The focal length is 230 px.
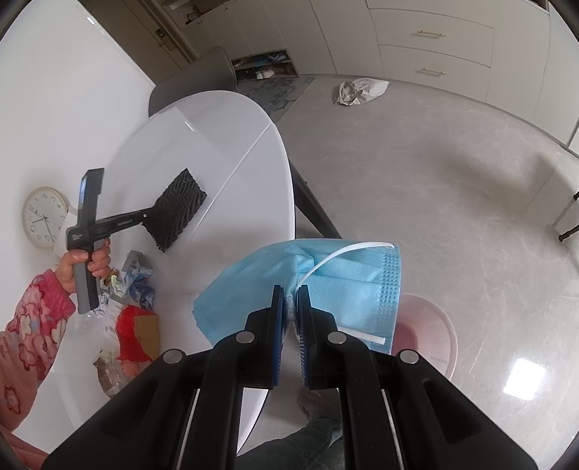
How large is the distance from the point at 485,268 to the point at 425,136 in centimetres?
80.5

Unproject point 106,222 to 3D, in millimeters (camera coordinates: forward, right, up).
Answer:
(248, -253, 17)

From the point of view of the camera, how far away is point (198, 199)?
1.167 ft

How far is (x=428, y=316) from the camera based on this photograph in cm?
39.9

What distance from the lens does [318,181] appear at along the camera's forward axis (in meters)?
1.249

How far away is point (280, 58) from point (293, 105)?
0.623m

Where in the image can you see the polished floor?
(524, 379)

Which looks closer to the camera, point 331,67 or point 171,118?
point 171,118

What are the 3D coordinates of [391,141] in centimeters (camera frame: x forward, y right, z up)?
(117.2, 58.9, 53.9)

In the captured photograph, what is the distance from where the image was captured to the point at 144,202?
45.9 centimetres

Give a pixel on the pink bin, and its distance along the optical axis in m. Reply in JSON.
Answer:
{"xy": [430, 337], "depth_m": 0.432}

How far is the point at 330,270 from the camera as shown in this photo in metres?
0.146

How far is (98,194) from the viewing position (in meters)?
0.245

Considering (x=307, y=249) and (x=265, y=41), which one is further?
(x=265, y=41)

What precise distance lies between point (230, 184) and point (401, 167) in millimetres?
1036

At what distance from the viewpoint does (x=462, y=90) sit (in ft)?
3.375

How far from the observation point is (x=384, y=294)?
0.466 ft

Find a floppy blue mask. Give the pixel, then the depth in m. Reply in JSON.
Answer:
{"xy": [328, 284], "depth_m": 0.143}

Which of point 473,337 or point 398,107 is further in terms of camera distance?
point 398,107

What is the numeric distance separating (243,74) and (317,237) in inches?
86.99
